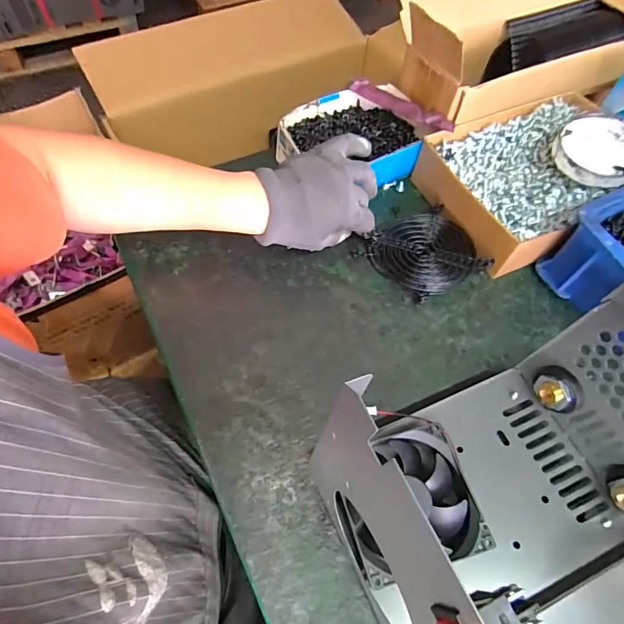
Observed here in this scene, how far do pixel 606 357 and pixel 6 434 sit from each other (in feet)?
1.250

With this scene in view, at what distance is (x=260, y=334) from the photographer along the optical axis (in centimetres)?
39.7

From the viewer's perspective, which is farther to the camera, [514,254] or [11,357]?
[514,254]

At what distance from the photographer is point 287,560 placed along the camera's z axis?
0.302 metres

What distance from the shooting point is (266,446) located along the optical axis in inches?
13.51

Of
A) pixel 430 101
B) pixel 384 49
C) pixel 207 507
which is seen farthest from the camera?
pixel 384 49

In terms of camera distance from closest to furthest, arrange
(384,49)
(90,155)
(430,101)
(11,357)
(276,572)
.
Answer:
(11,357) < (276,572) < (90,155) < (430,101) < (384,49)

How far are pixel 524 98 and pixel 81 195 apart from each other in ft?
1.549

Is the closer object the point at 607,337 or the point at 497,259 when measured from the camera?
the point at 607,337

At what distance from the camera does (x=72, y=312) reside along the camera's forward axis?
1.784ft

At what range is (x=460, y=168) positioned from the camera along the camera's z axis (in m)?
0.486

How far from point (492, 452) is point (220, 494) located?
223 millimetres

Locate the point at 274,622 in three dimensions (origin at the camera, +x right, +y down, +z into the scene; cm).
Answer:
(-2.7, 22.0, 28.3)

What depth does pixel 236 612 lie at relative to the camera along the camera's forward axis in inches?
16.84

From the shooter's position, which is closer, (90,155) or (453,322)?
(90,155)

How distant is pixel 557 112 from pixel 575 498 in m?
0.415

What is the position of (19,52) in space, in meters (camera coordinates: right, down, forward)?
(-1.155, -1.017, 1.648)

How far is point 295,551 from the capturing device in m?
0.306

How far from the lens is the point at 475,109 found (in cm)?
48.1

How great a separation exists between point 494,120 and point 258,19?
23.86 inches

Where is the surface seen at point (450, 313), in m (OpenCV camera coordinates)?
(0.133, 0.003, 0.426)

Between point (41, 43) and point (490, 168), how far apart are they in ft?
6.323

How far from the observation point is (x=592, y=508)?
1.079ft
